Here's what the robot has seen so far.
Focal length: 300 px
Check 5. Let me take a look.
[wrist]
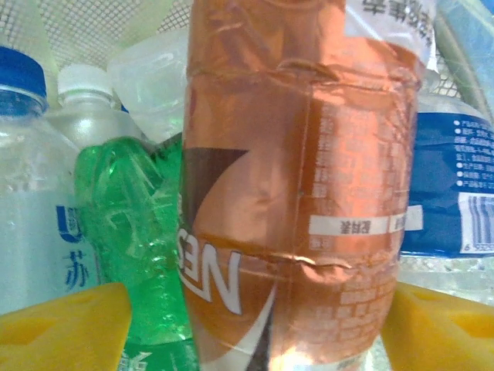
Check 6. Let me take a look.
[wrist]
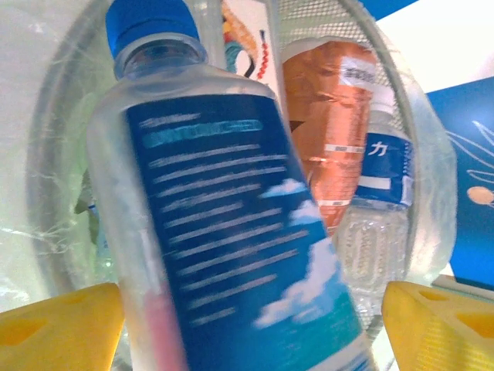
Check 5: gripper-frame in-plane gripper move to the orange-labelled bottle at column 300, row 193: right by 0.9 cm / up by 4.4 cm
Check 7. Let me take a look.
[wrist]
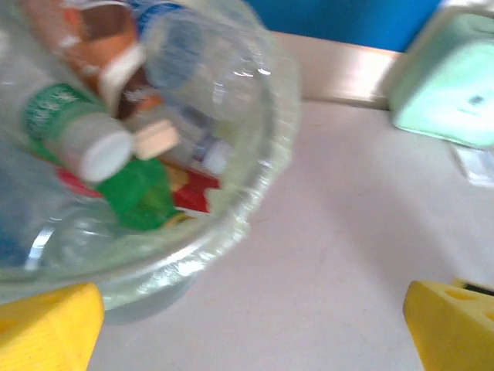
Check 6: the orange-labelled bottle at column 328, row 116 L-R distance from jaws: right by 3.9 cm
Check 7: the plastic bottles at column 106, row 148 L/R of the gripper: left
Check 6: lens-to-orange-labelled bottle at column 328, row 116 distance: 15.5 cm
